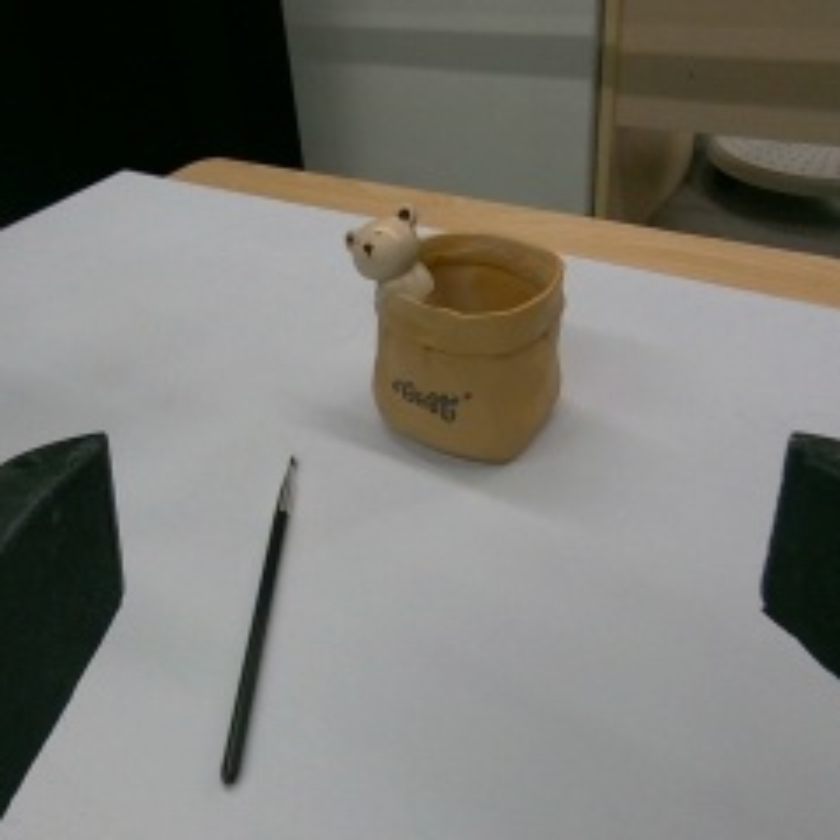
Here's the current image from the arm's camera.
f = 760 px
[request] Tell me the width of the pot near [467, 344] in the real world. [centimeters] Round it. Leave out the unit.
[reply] 7
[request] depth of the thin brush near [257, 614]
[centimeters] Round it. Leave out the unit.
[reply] 28
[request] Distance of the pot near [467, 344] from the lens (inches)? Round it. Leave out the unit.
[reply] 12
